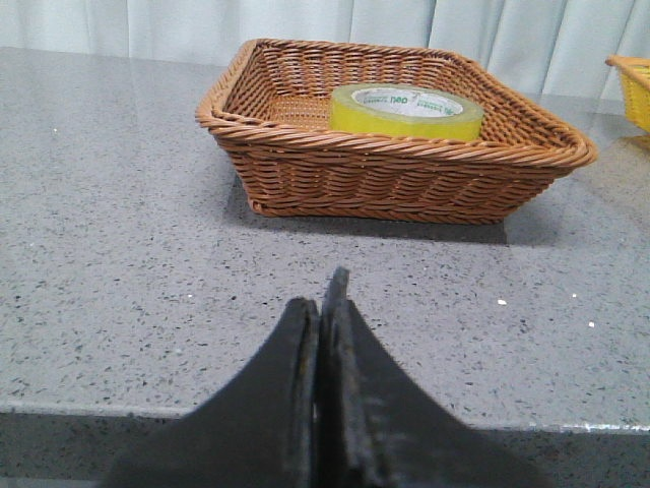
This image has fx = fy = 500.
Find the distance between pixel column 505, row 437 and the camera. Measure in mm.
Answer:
191 millimetres
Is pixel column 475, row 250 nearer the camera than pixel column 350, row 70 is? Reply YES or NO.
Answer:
YES
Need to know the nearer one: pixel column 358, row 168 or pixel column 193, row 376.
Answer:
Pixel column 193, row 376
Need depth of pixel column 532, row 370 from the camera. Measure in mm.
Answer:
218 millimetres
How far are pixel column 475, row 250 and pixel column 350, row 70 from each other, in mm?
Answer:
328 millimetres
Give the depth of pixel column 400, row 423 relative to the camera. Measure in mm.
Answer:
68 millimetres
